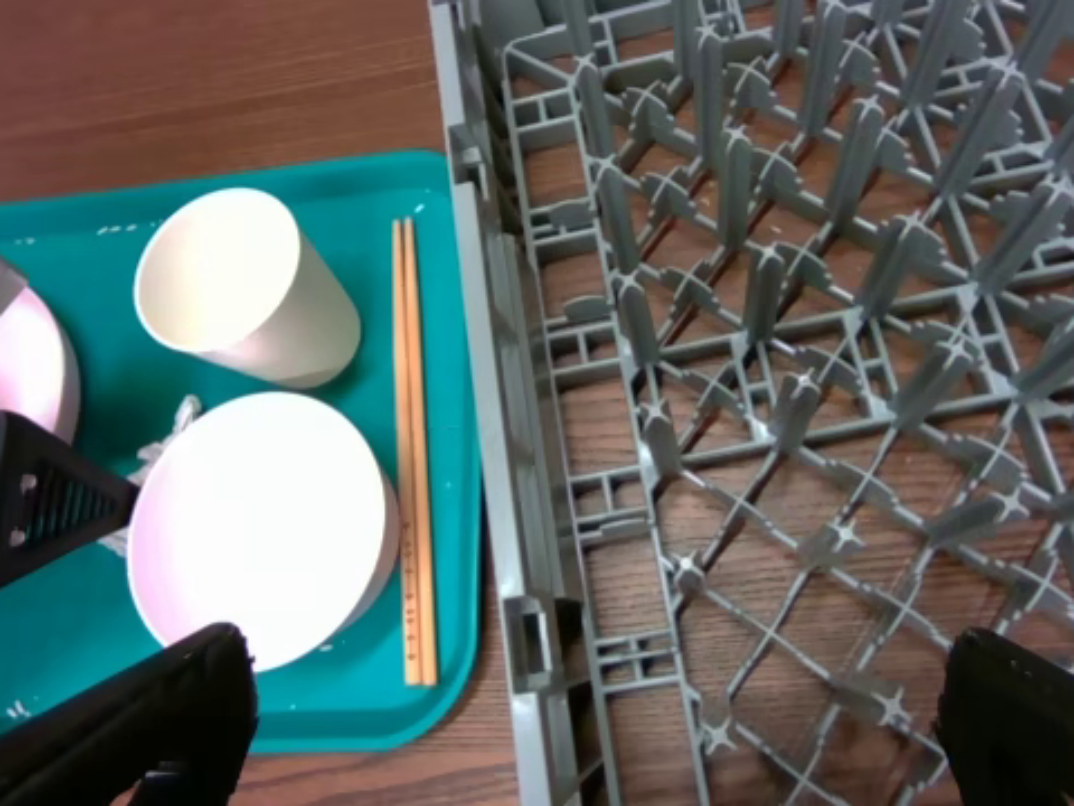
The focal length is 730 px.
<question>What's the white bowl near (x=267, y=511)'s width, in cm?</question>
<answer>Roughly 11.7 centimeters.</answer>
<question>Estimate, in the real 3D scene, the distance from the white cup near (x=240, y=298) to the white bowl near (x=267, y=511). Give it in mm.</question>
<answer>It's about 103 millimeters.</answer>
